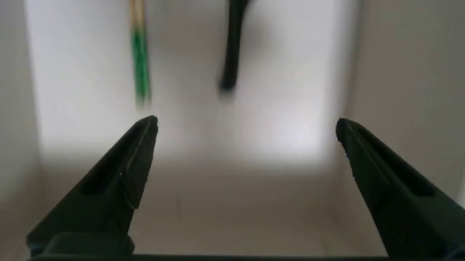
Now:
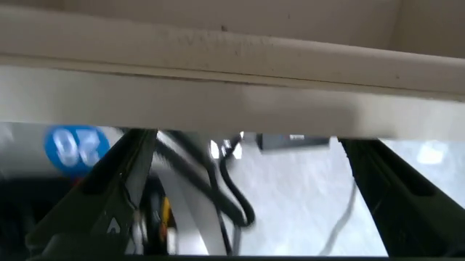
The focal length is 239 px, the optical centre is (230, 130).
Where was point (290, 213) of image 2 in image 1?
out of view
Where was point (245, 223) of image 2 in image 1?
out of view
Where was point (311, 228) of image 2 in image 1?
out of view
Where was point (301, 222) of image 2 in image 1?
out of view
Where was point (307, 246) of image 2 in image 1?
out of view
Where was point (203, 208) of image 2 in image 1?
out of view
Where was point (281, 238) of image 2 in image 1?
out of view
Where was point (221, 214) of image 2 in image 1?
out of view
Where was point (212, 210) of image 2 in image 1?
out of view
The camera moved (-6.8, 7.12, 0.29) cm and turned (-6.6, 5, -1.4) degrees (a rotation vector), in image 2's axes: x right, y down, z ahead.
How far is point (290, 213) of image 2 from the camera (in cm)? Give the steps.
In image 1: out of view, so can't triangulate
Depth by eye ≈ 73.4 cm
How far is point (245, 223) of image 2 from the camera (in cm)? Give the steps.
In image 1: out of view, so can't triangulate
Depth by eye ≈ 48.5 cm
